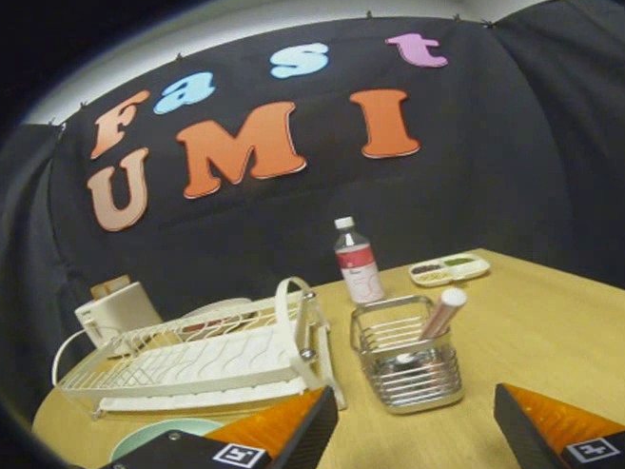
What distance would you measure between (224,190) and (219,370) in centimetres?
58.1

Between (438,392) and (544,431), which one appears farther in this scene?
(438,392)

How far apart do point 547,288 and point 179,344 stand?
70.2cm

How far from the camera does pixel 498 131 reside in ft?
2.39

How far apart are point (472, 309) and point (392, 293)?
0.581ft

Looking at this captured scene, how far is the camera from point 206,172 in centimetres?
85.0

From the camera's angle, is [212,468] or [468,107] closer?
[212,468]

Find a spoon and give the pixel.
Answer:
(443, 313)

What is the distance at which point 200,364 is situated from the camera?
43.5 cm

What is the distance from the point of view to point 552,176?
2.296ft

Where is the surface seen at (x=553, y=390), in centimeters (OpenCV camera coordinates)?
(20.5, 15.5, 17.9)

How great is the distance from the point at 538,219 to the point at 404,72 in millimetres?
637

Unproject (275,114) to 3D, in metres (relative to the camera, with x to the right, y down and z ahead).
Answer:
(-0.125, -0.386, 0.820)

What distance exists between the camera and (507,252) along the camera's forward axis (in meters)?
0.76

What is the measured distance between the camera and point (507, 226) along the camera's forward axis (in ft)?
2.47

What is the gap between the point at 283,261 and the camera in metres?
0.85

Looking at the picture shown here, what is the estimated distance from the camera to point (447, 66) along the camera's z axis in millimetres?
760

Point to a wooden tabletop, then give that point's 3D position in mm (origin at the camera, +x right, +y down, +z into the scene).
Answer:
(624, 349), at (321, 128, 180)

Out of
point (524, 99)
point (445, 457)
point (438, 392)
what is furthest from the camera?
point (524, 99)
